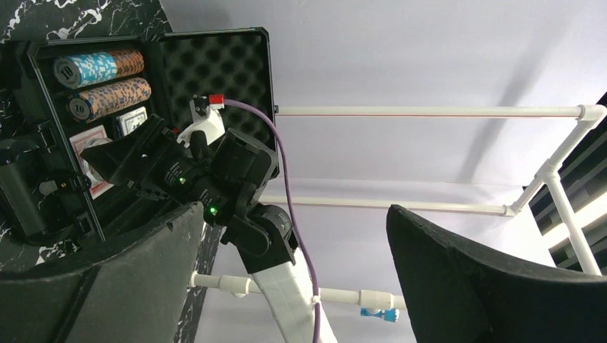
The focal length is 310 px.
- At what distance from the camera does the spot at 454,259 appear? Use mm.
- 86 millimeters
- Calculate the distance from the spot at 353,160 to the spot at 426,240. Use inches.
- 36.0 inches
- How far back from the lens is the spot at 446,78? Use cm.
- 71.5 centimeters
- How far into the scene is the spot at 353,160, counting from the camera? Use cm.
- 100.4 centimeters
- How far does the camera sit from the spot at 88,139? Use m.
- 0.419 meters
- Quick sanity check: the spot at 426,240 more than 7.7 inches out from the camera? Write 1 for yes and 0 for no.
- 0
